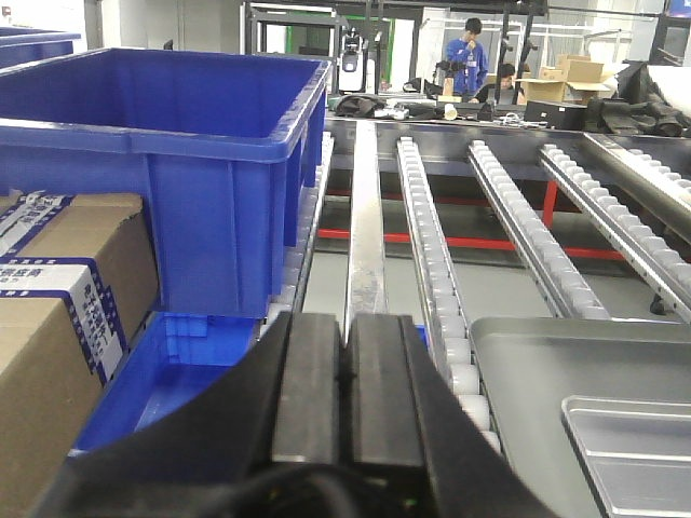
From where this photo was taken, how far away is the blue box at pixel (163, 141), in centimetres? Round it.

40

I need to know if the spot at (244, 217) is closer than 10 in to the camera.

No

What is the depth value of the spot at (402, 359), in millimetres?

101

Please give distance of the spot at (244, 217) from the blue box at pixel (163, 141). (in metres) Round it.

0.08

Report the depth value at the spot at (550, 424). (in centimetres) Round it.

40

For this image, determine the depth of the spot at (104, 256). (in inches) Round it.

15

